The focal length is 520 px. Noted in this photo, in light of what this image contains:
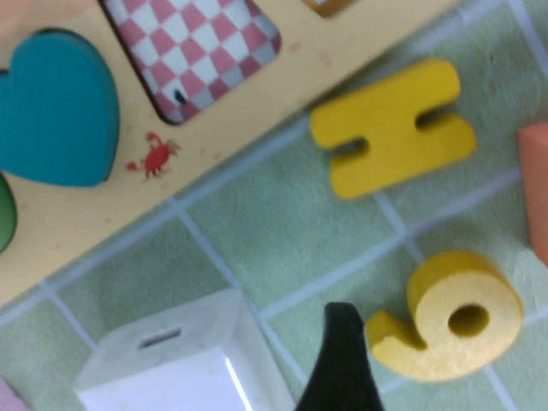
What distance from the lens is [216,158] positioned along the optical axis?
0.422 ft

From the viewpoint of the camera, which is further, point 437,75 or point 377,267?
point 377,267

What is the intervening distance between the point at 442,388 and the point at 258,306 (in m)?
0.061

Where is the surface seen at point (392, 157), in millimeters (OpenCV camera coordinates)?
(27, -12, 120)

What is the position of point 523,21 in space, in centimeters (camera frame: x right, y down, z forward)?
(5.6, -4.3, 12.0)

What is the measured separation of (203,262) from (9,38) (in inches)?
2.87

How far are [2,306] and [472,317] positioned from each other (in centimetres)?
13.4

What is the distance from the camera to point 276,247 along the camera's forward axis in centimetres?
14.2

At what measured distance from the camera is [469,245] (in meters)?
0.139

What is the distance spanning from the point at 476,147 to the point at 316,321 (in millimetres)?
64

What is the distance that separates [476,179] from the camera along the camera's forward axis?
13.3 cm

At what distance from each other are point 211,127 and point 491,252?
8.1cm

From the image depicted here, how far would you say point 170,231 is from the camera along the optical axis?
143 mm

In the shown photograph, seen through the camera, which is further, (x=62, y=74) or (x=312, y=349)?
(x=312, y=349)

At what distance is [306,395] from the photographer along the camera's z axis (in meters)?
0.079

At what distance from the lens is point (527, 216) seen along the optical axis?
13.6 cm

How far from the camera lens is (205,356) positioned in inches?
4.88

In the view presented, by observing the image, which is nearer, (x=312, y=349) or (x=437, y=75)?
(x=437, y=75)

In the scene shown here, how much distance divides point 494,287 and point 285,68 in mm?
74

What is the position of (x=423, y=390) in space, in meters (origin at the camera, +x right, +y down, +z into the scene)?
(0.044, 0.054, 0.157)

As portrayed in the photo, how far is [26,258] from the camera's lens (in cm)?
14.2
